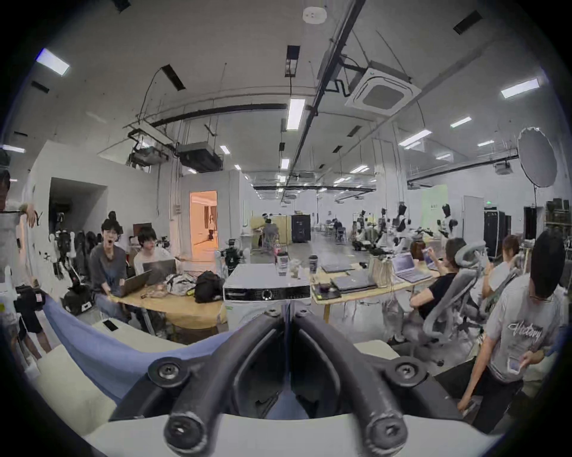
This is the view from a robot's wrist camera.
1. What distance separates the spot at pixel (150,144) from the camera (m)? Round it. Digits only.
3.8
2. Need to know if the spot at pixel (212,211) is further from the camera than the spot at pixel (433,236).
yes
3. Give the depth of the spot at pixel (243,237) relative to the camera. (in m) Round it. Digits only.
5.9
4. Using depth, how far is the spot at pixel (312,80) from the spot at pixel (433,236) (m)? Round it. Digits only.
4.3
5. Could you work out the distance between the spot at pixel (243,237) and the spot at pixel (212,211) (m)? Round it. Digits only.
1.6
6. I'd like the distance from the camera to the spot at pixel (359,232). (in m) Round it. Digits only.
6.2
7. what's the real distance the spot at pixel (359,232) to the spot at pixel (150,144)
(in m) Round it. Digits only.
8.0
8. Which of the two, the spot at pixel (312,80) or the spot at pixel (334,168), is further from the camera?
spot at pixel (334,168)
